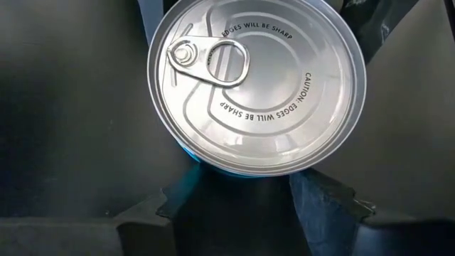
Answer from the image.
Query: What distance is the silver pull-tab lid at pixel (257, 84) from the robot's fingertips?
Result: about 4.3 centimeters
